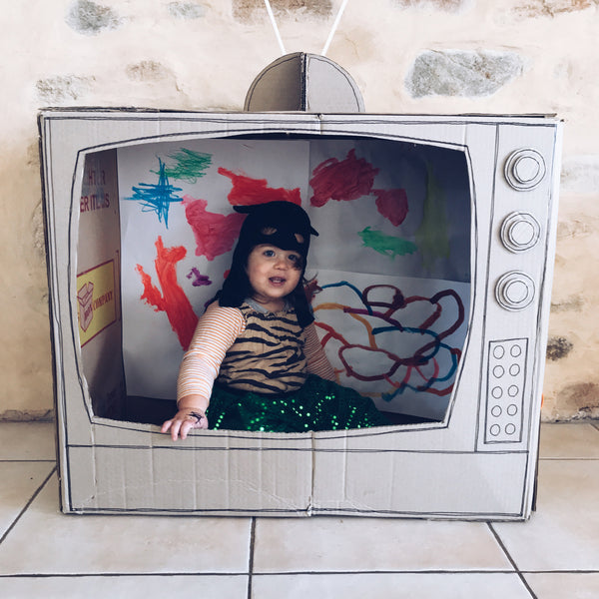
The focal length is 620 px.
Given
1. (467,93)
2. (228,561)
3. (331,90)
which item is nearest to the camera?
(228,561)

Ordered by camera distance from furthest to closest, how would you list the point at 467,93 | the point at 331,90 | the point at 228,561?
the point at 467,93
the point at 331,90
the point at 228,561

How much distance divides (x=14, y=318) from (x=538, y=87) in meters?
1.09

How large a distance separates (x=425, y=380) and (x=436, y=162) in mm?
396

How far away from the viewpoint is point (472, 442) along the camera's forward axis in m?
0.83

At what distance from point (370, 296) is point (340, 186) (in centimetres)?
21

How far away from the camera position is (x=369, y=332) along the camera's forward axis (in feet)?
3.86

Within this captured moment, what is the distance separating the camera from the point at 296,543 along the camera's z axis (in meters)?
0.81

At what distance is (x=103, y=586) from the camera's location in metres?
0.73

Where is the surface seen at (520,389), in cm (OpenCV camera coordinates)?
(29, 12, 83)

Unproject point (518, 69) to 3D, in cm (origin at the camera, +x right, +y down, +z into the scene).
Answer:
(41, -43, 116)

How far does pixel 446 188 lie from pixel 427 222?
0.23ft

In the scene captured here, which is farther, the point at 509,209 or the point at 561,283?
the point at 561,283

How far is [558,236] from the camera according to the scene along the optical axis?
1201mm

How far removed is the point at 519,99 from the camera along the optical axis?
117 cm

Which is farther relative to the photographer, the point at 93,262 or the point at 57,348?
the point at 93,262

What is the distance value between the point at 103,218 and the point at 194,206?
16 cm

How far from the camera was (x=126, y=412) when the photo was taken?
114 centimetres

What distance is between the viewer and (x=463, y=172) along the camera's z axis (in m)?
1.04

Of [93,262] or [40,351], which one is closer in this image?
[93,262]

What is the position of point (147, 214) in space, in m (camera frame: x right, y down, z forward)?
(-0.27, -0.15, 1.10)

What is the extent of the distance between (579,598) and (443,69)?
0.89 meters

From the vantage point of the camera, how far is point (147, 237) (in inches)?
43.6
